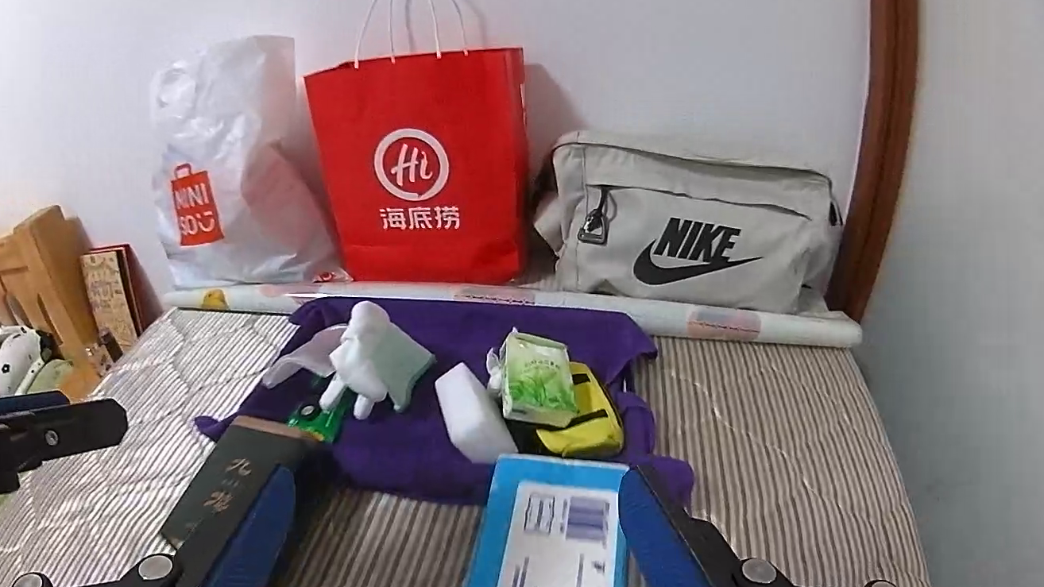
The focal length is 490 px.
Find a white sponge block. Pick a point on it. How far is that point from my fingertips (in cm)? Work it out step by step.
Where the fingertips would meet: pixel (461, 472), depth ≈ 12.9 cm
White sponge block: pixel (472, 415), depth ≈ 34.2 cm
Forward = object depth - fingertip depth = 34.2 - 12.9 = 21.3 cm
Right of the fingertips ≈ 0.9 cm
Down from the fingertips ≈ 1.8 cm
Distance = sqrt(forward^2 + right^2 + down^2) = sqrt(21.3^2 + 0.9^2 + 1.8^2) = 21.4 cm
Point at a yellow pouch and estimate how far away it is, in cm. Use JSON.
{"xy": [579, 430], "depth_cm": 36.0}
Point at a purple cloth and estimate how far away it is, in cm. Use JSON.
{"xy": [416, 458], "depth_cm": 34.6}
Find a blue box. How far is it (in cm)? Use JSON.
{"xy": [547, 585], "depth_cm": 23.8}
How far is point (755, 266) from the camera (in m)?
0.447
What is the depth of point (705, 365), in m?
0.450
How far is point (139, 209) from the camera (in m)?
0.759
